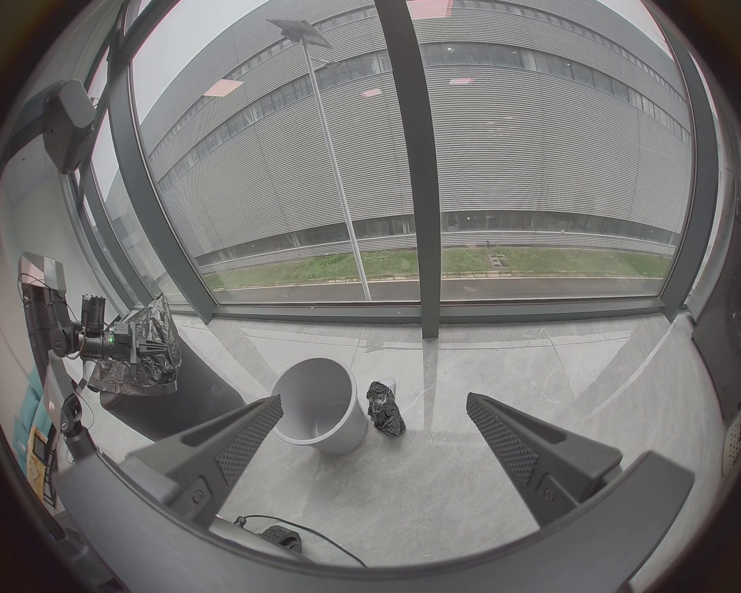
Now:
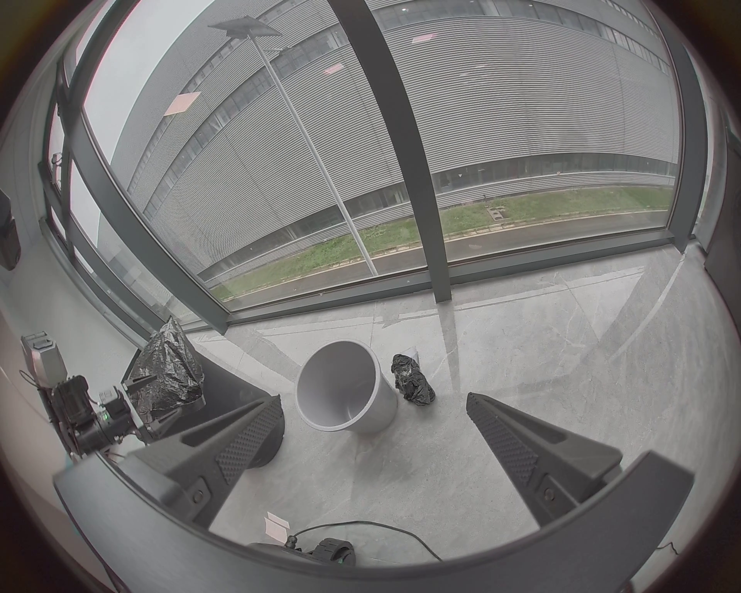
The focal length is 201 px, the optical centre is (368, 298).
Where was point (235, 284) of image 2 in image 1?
[229, 276]
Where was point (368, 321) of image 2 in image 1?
[353, 343]
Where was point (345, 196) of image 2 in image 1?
[355, 216]
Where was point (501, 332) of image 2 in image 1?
[480, 378]
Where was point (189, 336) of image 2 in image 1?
[173, 317]
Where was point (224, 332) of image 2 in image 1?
[207, 322]
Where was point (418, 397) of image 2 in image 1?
[388, 427]
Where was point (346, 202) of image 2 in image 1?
[355, 222]
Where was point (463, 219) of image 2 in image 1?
[463, 261]
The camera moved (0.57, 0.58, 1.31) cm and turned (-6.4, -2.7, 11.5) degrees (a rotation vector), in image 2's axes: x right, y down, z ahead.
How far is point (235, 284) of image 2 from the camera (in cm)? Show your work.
In image 1: (229, 276)
Lens distortion: too large to triangulate
Estimated depth ≈ 107.3 cm
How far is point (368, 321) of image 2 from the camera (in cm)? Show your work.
In image 1: (353, 343)
Lens distortion: small
With the camera's turn undone = (353, 343) rotated by (6.4, 2.7, -11.5) degrees = (369, 321)
Shift in x = 369 − 368 = 1 px, too small to triangulate
Estimated depth ≈ 83.2 cm
